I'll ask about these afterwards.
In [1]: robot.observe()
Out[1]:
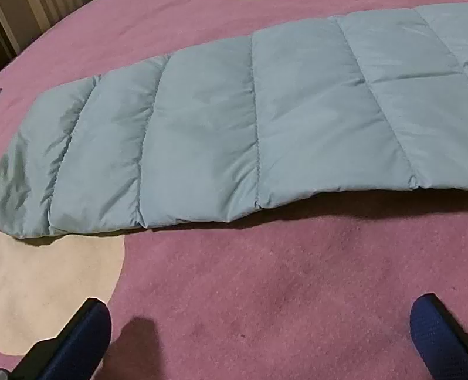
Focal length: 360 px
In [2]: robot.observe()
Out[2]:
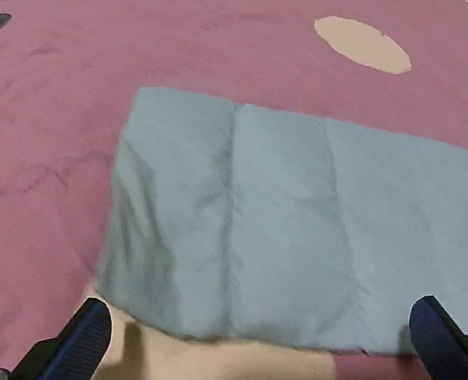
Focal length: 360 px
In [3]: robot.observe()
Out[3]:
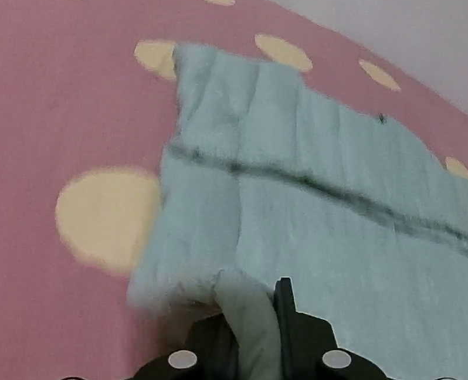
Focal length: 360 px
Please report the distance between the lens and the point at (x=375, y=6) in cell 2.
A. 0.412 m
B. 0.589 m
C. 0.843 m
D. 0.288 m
A
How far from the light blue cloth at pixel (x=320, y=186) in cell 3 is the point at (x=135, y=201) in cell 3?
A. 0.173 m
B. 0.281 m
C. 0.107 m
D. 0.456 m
A
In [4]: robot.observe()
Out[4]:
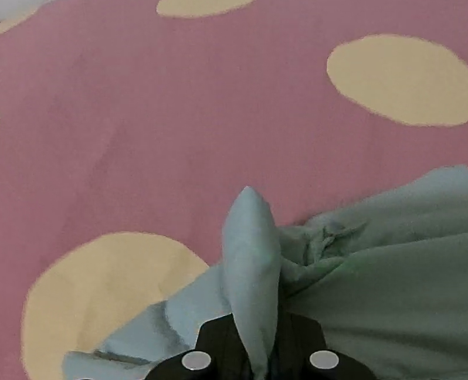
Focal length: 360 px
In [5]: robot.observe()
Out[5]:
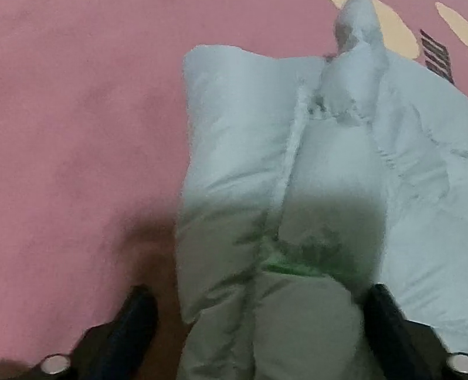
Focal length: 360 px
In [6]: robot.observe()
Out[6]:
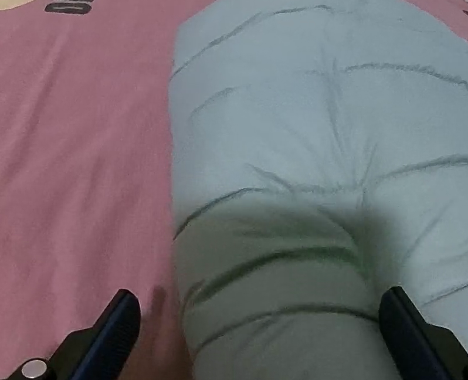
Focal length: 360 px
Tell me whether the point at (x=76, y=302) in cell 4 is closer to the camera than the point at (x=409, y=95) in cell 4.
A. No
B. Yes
B
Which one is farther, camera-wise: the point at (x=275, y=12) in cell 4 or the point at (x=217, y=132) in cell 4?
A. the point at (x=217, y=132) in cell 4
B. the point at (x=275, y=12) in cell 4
B
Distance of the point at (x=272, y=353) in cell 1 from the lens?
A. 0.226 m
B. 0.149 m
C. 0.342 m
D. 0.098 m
D
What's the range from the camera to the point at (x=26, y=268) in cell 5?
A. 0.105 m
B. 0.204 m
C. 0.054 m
A
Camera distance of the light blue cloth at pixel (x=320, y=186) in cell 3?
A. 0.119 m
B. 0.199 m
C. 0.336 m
C
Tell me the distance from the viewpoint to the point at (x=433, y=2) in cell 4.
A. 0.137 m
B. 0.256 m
B
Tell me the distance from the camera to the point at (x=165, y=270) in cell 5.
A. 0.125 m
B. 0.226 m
A
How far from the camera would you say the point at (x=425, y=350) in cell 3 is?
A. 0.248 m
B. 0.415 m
A
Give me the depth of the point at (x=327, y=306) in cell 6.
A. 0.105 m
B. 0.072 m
A
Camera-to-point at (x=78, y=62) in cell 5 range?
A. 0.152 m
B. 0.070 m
A
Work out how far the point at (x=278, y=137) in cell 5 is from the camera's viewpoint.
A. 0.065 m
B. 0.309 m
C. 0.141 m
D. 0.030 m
C
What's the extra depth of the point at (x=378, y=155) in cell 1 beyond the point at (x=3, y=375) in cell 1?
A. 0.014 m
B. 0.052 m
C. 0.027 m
B
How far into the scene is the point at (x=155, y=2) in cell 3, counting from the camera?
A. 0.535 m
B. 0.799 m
A
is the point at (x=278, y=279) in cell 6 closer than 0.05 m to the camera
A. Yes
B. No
B
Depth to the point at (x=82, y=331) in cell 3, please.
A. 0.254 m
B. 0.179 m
B
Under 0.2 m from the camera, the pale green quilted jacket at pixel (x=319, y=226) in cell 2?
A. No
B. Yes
B
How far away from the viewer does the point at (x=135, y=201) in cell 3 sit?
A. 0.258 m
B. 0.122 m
A
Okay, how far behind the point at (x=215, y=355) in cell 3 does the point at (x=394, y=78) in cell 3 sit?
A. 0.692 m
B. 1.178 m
A
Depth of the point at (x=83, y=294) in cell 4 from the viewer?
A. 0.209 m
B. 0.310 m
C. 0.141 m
C
